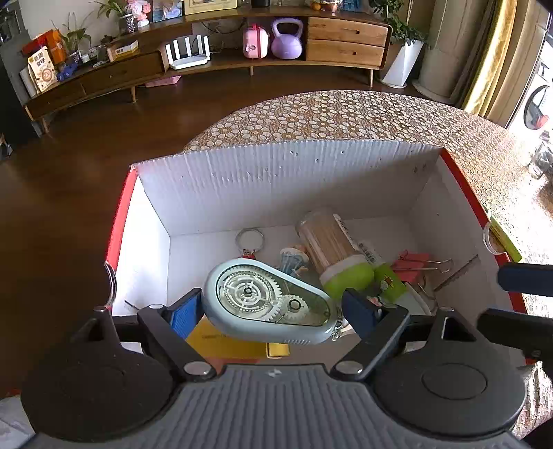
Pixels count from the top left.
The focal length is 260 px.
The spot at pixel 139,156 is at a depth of 114.6 cm.
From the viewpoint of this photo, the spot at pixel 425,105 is 45.6 cm away.
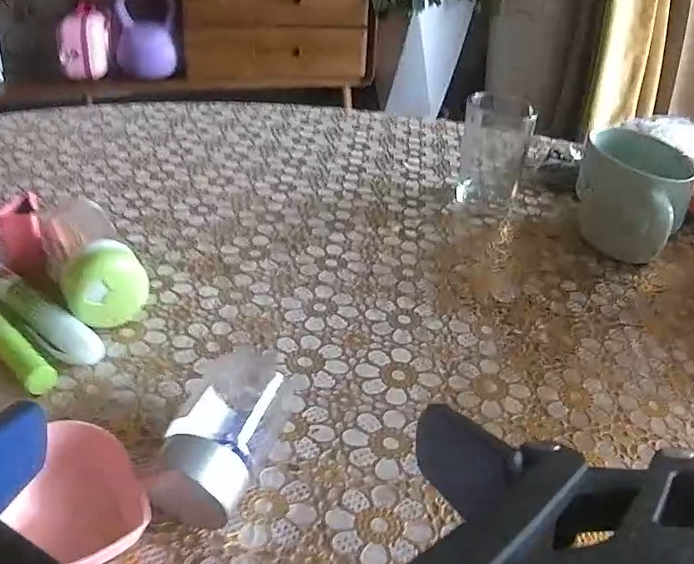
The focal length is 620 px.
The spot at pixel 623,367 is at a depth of 33.7 cm.
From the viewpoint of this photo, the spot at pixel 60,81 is 160.4 cm away.
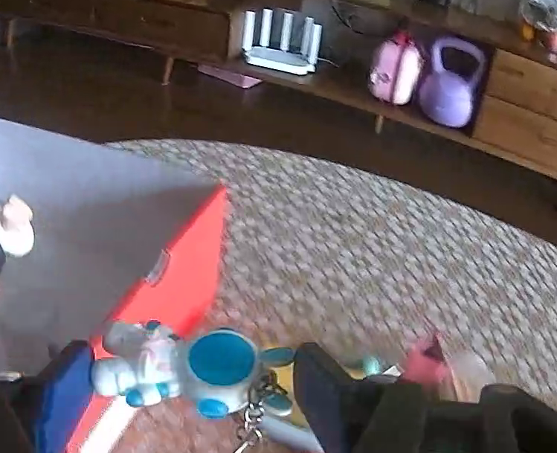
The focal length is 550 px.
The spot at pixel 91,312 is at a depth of 40.7 cm.
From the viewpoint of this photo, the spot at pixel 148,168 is 39.5 cm away.
